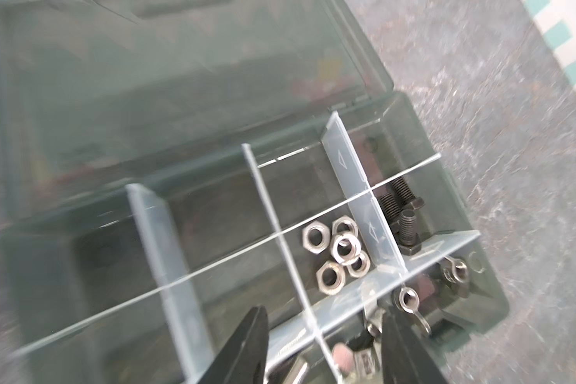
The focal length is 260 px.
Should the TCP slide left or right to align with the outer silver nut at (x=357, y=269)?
Pretty sure it's right.
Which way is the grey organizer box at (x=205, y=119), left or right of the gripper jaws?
I'm going with left.
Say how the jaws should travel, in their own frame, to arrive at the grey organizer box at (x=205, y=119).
Move 10.4 cm to the left, 2.4 cm up and 17.4 cm forward.
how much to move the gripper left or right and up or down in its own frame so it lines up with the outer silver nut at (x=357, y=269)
The in-plane displacement from the gripper axis to the outer silver nut at (x=357, y=269) amounts to 3.3 cm to the right and 8.4 cm down.
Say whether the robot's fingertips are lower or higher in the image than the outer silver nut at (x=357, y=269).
The robot's fingertips are lower in the image.
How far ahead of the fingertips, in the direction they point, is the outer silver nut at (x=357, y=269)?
It's 10.9 cm.
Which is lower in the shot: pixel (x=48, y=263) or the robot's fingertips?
The robot's fingertips are lower in the shot.
